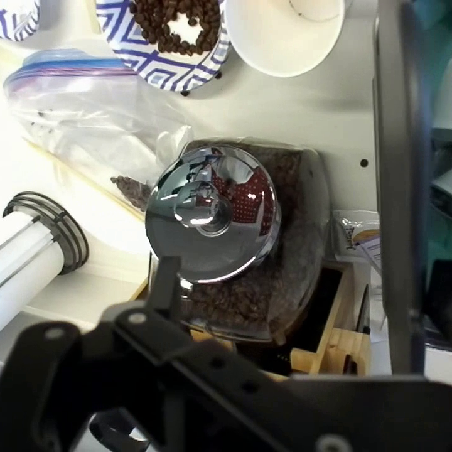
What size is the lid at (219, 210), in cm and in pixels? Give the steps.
Actual size ≈ 12.3 cm
Edges: (149, 239), (274, 189)
Apparent size = √((274 - 149)² + (239 - 189)²) = 135 px
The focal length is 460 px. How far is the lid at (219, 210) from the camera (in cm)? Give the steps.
Depth = focal length · actual size / apparent size = 460 · 12.3 / 135 = 41.9 cm
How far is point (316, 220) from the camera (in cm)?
47.2
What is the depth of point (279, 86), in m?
0.48
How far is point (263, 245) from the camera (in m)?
0.39
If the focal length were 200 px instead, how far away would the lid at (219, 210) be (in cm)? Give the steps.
Depth = focal length · actual size / apparent size = 200 · 12.3 / 135 = 18.2 cm
